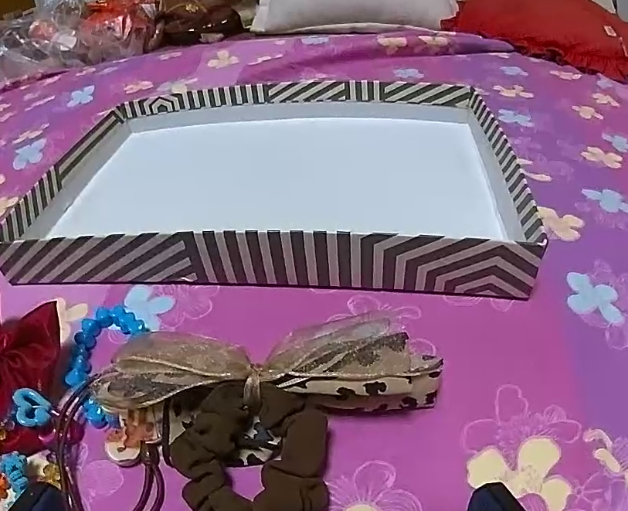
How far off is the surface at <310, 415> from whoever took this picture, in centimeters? about 17 cm
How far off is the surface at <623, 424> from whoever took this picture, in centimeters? about 18 cm
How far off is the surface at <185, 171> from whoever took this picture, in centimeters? about 37 cm
